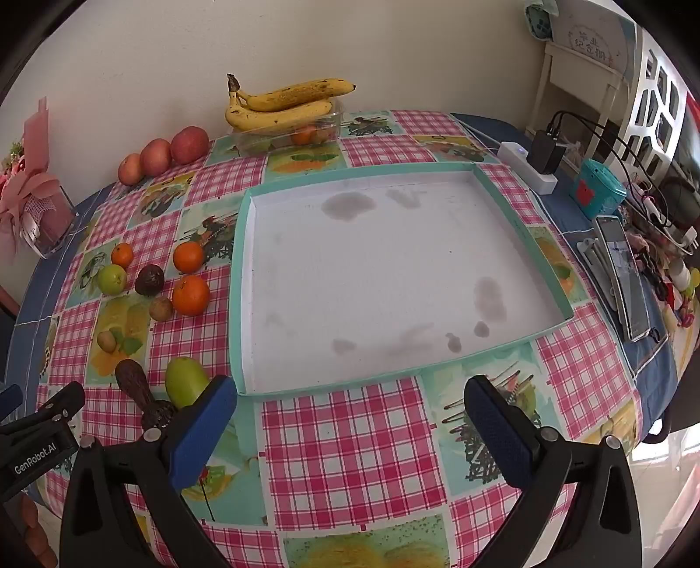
Estimate the camera's range to the tray located at 244,261.
0.247m
Estimate the camera's range to point 560,382.
0.180m
Estimate the camera's range to point 477,216.
0.280m
Estimate the camera's range to point 257,174.
0.334m
Estimate the camera's range to point 441,342.
0.209m
Estimate the camera's range to point 511,198.
0.303m
What depth would a depth sensor at the camera report for point 208,214?
0.305m
